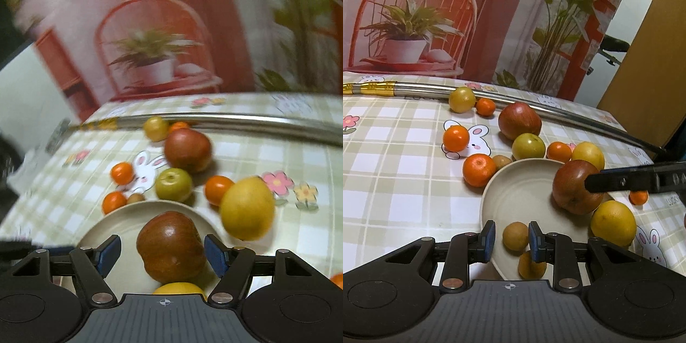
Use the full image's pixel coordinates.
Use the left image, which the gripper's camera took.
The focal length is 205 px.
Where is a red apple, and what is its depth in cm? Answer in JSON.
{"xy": [171, 247], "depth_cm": 13.7}
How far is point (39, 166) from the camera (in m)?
1.11
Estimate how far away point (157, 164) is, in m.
0.33
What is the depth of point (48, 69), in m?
0.73
